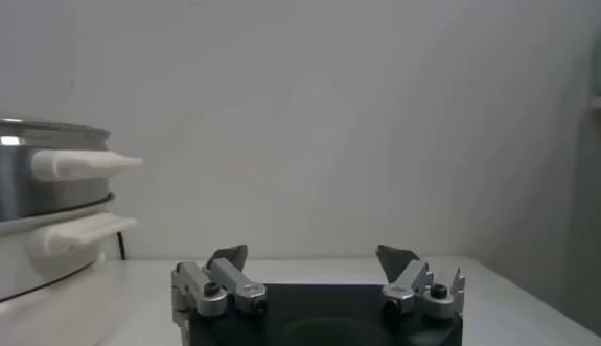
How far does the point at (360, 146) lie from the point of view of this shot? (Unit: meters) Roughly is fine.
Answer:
around 0.62 m
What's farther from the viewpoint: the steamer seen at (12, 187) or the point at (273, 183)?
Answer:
the point at (273, 183)
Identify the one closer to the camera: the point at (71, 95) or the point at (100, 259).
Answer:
the point at (100, 259)
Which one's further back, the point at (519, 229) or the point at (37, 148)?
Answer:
the point at (519, 229)
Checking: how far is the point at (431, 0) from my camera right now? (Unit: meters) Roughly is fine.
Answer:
around 0.59 m
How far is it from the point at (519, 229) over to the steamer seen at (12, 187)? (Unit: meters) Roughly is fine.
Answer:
around 0.73 m
